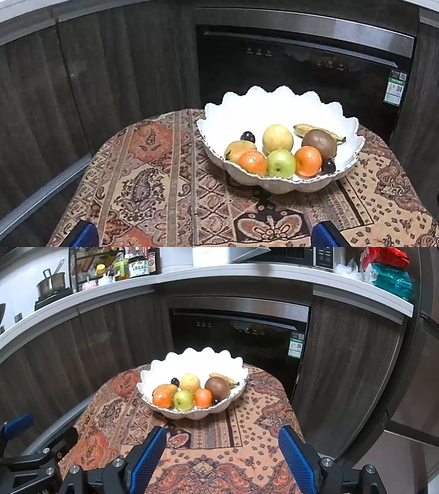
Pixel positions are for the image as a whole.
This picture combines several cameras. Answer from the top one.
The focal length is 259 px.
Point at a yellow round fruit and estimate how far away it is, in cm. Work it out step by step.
Pixel: (277, 137)
Opposite edges: (262, 140), (292, 136)
Span in pixels = √((292 - 262)² + (140 - 136)²) = 30 px
Actual span ≈ 5.1 cm
Distance = focal length · actual span / span in pixels = 259 · 5.1 / 30 = 44.0 cm
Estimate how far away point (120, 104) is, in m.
0.617
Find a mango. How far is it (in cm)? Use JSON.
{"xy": [238, 149], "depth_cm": 39.9}
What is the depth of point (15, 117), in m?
0.389
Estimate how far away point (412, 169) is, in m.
0.539
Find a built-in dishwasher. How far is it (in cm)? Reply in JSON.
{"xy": [301, 65], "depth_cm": 59.3}
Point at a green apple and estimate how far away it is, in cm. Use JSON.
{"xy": [280, 163], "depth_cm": 36.9}
